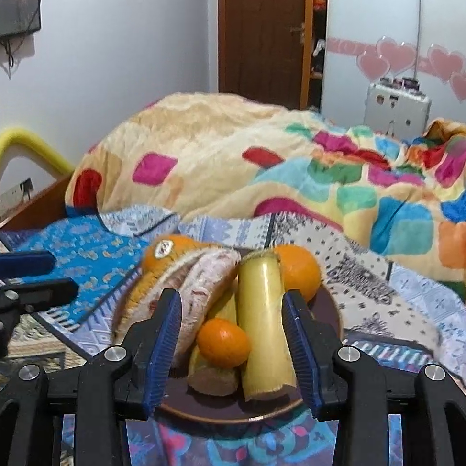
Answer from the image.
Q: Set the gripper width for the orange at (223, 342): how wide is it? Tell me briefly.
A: 34mm
